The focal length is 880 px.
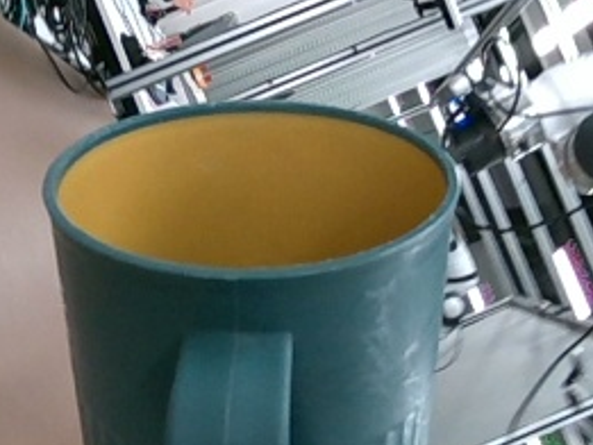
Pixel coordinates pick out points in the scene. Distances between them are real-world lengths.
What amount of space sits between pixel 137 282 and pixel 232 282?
16mm

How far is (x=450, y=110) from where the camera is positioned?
120.3 cm

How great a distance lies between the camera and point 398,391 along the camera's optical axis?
15.5cm

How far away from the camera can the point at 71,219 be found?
5.91 inches

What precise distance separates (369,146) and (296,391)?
0.072 metres

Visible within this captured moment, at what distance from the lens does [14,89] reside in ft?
3.886

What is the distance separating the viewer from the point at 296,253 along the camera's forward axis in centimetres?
21.1

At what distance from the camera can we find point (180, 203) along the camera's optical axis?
199 millimetres

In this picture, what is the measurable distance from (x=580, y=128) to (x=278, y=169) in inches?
36.95

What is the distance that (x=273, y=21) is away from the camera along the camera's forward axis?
1.885 meters

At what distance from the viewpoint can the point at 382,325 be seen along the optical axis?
0.146m

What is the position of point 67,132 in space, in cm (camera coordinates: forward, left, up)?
(138.6, 36.3, 14.3)

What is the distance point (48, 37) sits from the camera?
1558 millimetres

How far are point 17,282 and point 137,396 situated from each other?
80.5 cm

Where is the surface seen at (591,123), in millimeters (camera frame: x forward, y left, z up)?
(1058, -356, 120)

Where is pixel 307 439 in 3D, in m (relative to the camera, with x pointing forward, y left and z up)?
(0.149, -0.002, -0.036)

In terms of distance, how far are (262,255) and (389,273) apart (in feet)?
0.238
